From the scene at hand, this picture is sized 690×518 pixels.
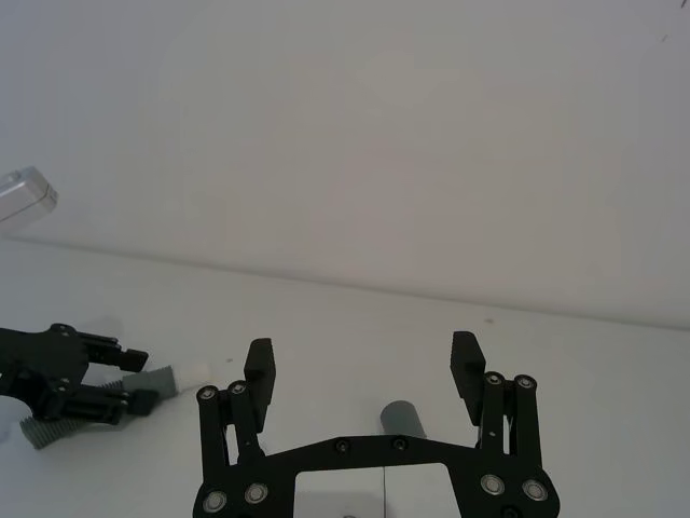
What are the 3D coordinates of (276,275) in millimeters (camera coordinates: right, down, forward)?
(-86, 20, 520)

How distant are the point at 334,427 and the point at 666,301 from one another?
38.3 centimetres

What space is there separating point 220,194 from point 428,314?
0.28 meters

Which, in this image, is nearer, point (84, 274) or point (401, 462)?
point (401, 462)

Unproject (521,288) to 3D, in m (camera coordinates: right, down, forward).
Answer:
(0.198, 0.034, 0.480)

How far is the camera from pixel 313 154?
0.45m

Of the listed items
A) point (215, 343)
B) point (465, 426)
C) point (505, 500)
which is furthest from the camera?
point (215, 343)

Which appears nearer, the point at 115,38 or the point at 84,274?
the point at 115,38

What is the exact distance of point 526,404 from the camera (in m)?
0.14

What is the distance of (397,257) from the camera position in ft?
1.62

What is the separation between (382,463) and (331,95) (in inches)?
14.86

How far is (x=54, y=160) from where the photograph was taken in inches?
20.31

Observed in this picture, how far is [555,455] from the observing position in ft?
1.01

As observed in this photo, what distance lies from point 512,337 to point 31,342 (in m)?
0.40

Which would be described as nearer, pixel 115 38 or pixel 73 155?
pixel 115 38

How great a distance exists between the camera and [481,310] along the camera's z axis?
457 mm

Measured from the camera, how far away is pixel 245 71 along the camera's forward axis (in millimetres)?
424

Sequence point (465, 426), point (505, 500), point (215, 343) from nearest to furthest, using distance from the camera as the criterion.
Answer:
point (505, 500)
point (465, 426)
point (215, 343)

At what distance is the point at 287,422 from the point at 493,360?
195 millimetres

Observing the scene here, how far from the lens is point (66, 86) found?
0.47m

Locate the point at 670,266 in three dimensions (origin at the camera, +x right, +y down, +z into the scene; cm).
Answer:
(33.1, 0.7, 42.9)

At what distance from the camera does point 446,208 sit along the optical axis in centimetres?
45.3

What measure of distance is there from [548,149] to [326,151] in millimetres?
220
